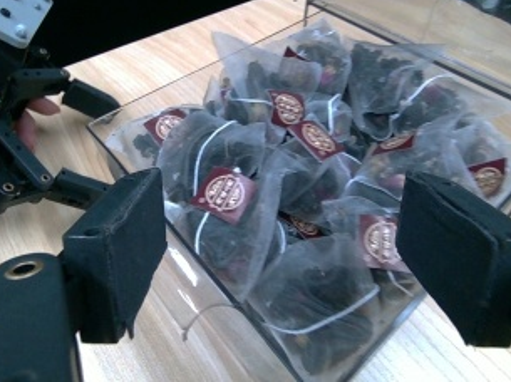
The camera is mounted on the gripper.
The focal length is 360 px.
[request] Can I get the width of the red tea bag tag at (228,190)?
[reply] The red tea bag tag at (228,190): about 1.9 cm.
